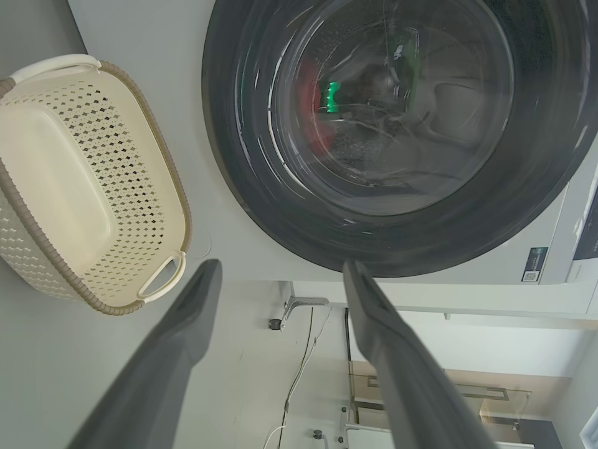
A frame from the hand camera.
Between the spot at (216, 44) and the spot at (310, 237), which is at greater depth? The spot at (310, 237).
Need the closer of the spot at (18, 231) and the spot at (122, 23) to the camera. The spot at (18, 231).
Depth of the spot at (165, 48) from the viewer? Approximately 15.3 inches.
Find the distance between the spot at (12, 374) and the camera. Approximately 14.3 inches.
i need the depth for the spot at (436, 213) Approximately 16.8 inches.
